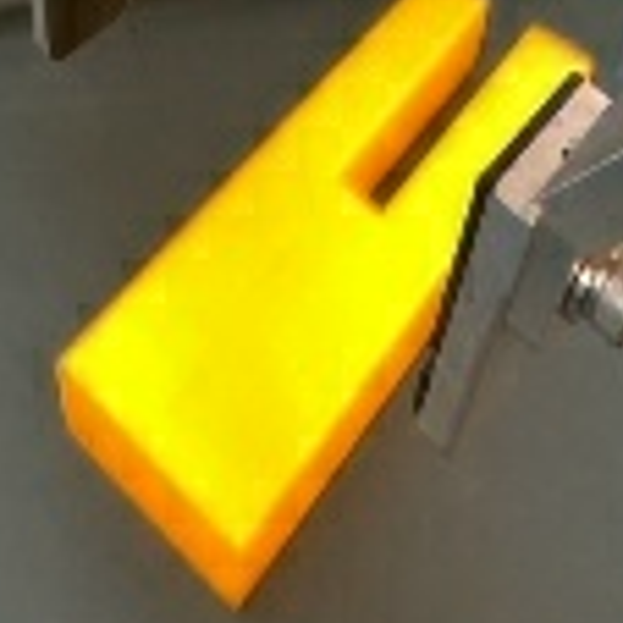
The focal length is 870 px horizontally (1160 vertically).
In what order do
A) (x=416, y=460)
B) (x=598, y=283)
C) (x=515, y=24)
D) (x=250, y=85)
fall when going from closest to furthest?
(x=598, y=283) → (x=416, y=460) → (x=250, y=85) → (x=515, y=24)

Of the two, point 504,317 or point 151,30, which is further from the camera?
point 151,30

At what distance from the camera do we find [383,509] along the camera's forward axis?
195mm

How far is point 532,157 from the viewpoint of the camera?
110 mm

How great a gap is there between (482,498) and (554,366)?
0.037 meters

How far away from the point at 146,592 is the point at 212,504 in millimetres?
25

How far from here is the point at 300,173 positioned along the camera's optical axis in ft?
0.705

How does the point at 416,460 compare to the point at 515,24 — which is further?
the point at 515,24

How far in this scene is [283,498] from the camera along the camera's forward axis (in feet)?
0.561

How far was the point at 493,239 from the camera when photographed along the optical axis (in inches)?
4.42

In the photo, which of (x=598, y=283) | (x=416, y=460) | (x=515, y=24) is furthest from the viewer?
(x=515, y=24)

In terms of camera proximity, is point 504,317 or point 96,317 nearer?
point 504,317

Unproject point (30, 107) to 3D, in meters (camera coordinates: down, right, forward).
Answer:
(-0.045, -0.082, 0.246)

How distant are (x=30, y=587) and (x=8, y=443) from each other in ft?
0.093

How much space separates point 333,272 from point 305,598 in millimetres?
55

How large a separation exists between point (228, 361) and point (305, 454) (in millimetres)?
23

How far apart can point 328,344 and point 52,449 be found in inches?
2.56

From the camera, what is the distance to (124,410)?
175 mm

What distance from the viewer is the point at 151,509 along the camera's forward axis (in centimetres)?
18.3

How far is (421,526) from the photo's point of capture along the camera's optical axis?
7.64 inches

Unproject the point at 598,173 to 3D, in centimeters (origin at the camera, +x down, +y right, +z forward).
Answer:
(-1.2, 3.2, 10.3)

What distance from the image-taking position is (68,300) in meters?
0.213

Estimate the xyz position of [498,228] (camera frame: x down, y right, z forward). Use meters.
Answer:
(-0.008, 0.023, 0.110)
